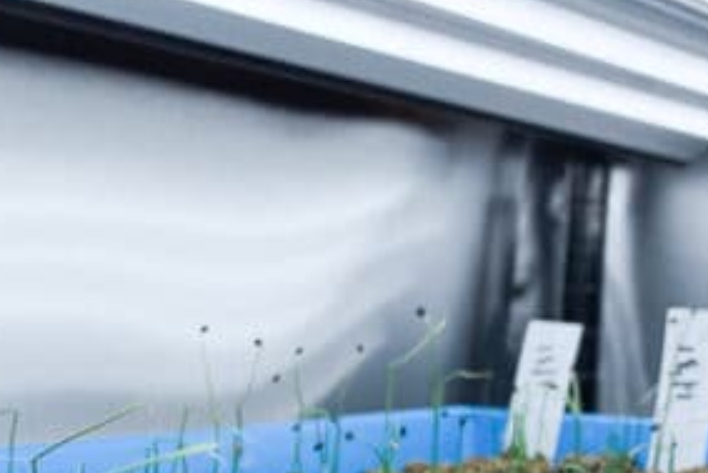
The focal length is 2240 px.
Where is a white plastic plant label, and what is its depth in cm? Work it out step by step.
Location: (686, 389)
Edge pixels: (674, 471), (699, 311)
Size in the image = √((699 - 674)² + (471 - 311)²) = 162 px
Real size ≈ 6.5 cm
Distance from the camera = focal length · real size / size in the image = 2240 · 6.5 / 162 = 89.9 cm
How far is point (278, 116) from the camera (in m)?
0.949
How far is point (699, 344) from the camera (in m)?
0.891
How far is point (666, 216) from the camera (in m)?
1.115
